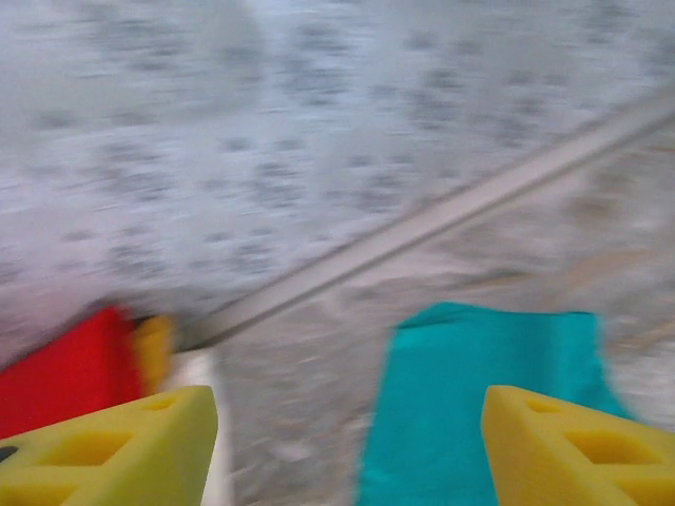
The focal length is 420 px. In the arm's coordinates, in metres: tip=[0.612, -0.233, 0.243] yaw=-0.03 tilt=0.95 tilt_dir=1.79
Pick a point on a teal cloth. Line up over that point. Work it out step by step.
Teal cloth: at (425, 459)
Where the gripper would land: (453, 443)
Gap right in the picture ≈ -0.020 m
Gap up in the picture ≈ -0.010 m
Picture right, in the arm's axes = (cos(yaw), sin(yaw)) = (cos(-0.03), sin(-0.03)) = (1.000, -0.030)
Picture up, in the arm's axes = (-sin(yaw), cos(yaw)) = (0.030, 1.000)
Move = gap right × picture right + gap up × picture up = -0.020 × (1.000, -0.030) + (-0.010) × (0.030, 1.000) = (-0.020, -0.009) m
New position = tip + move = (0.612, -0.233) + (-0.020, -0.009) = (0.592, -0.242) m
Distance to move = √((-0.020)² + (-0.009)²) = 0.022 m
Lined up already (within 0.02 m)? 0.022 ≥ 0.02, so no
